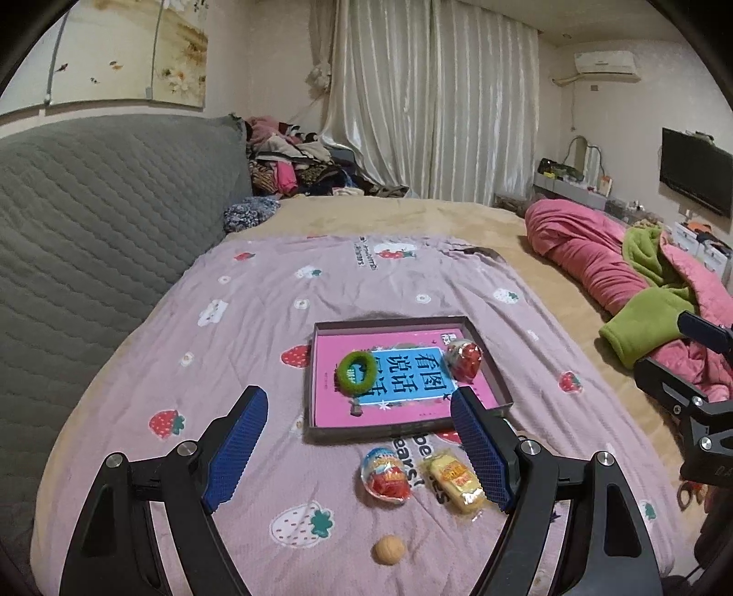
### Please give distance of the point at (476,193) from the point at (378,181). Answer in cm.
107

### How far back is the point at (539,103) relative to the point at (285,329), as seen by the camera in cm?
161

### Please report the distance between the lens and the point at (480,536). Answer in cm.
22

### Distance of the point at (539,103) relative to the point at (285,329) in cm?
349

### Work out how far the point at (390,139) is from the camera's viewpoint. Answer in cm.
235

